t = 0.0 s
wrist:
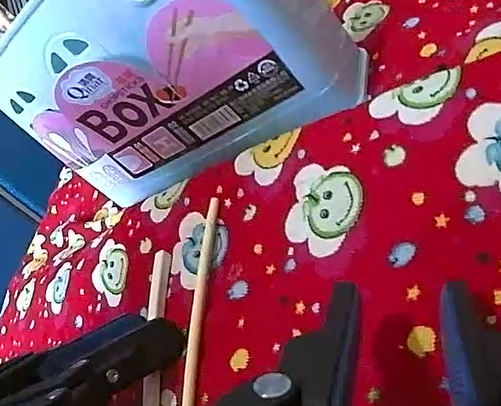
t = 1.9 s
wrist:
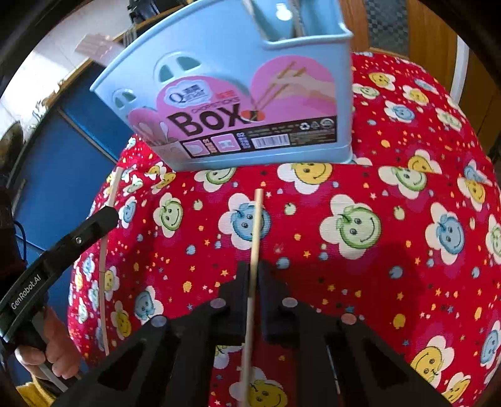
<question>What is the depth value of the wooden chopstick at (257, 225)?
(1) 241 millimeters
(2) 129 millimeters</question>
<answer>2</answer>
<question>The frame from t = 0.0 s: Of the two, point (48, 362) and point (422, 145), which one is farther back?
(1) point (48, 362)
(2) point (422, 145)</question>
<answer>1</answer>
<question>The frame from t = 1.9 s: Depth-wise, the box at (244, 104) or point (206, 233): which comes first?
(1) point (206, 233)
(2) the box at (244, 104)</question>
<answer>2</answer>
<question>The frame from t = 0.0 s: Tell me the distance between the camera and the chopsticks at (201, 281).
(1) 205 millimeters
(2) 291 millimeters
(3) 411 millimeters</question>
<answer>1</answer>
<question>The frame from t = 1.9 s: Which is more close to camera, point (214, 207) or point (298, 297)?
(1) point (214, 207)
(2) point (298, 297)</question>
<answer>2</answer>
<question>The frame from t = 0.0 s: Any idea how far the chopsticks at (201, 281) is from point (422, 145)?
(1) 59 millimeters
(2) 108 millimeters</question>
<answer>2</answer>
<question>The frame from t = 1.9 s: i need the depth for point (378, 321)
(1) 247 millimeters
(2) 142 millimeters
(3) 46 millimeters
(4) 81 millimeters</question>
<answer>4</answer>
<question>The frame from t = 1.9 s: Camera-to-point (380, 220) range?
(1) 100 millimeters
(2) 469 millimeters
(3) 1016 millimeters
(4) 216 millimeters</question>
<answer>1</answer>
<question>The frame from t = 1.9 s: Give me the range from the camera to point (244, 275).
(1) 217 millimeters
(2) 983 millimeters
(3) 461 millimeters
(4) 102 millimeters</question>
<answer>4</answer>
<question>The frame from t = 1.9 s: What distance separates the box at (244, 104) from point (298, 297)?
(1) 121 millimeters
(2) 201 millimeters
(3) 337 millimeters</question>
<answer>1</answer>
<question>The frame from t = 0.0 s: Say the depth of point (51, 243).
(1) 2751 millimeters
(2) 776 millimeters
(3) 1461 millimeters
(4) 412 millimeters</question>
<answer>4</answer>
